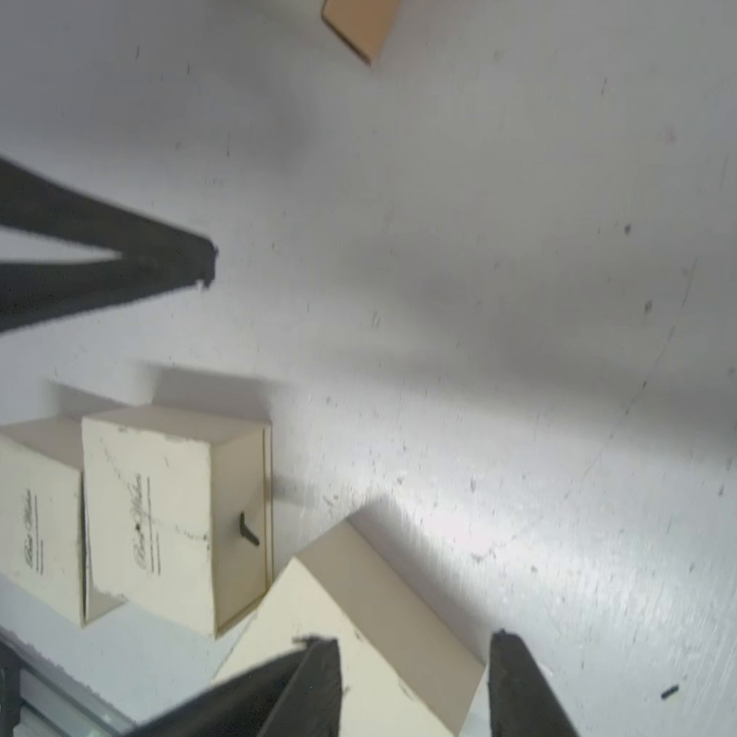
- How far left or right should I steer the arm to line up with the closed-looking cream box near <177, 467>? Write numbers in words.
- Eight centimetres left
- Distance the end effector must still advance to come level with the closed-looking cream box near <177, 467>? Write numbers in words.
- Nine centimetres
